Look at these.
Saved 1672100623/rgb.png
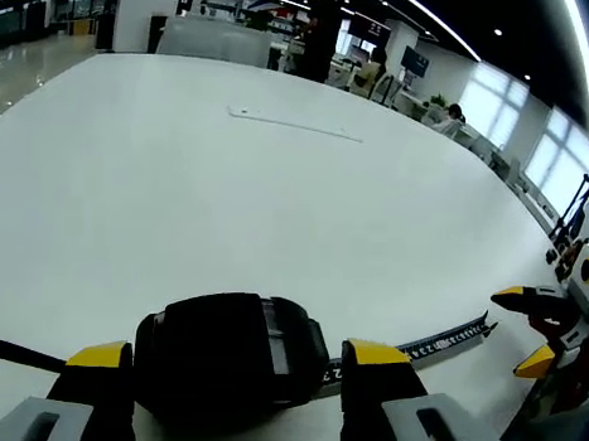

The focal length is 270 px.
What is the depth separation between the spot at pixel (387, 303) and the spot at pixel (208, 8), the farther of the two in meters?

Approx. 3.930m.

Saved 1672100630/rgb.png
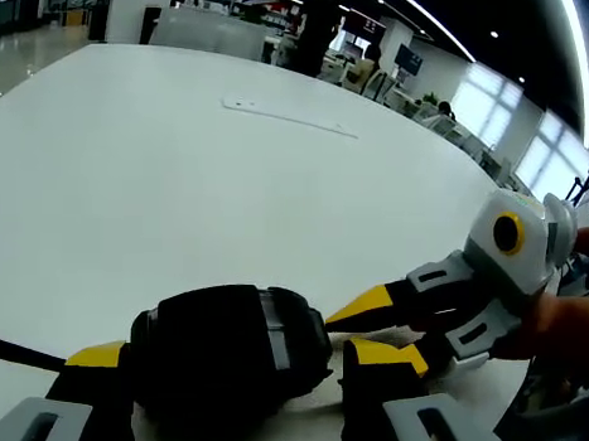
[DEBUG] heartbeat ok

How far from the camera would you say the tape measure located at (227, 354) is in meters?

Approx. 0.068m.

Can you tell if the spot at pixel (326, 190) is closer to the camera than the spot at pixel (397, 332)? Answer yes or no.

No.

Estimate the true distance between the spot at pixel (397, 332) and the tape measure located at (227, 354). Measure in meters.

Approx. 0.191m.

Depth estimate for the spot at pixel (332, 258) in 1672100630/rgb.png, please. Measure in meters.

Approx. 0.245m.

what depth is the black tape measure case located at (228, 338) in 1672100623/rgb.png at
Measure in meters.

Approx. 0.074m.

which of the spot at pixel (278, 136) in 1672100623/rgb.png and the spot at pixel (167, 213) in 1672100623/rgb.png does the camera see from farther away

The spot at pixel (278, 136) in 1672100623/rgb.png.

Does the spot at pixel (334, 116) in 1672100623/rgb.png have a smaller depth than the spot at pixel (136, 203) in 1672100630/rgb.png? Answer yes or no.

No.

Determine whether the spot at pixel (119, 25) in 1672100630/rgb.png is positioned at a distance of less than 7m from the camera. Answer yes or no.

Yes.

